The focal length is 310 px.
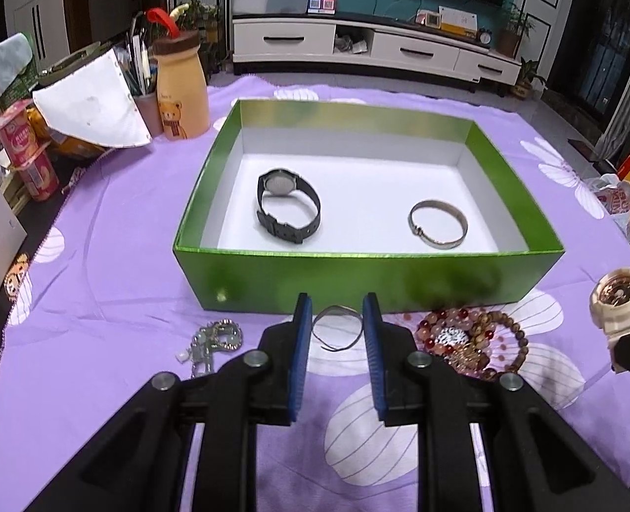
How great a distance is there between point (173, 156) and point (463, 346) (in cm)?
36.9

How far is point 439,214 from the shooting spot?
0.969 feet

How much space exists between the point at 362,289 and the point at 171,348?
143mm

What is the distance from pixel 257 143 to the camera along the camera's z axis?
327mm

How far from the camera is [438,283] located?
0.632ft

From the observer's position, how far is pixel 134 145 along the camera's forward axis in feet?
1.00

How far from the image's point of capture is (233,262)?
0.559 feet

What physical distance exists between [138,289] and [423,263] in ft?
0.72

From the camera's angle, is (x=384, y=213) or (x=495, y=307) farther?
(x=384, y=213)

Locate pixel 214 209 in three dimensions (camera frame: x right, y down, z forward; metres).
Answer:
(-0.083, -0.036, 0.239)

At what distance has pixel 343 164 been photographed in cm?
33.6

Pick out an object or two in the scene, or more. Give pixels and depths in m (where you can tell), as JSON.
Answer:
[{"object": "bear bottle", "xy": [180, 83], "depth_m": 0.303}, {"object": "thin wire ring", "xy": [338, 331]}]

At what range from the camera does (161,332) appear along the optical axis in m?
0.20

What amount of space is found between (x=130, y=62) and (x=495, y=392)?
510mm

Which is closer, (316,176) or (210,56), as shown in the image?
(316,176)

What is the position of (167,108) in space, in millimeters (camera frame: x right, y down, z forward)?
(-192, -182, 322)

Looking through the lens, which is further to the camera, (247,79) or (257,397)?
(247,79)

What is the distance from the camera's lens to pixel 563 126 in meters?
1.67
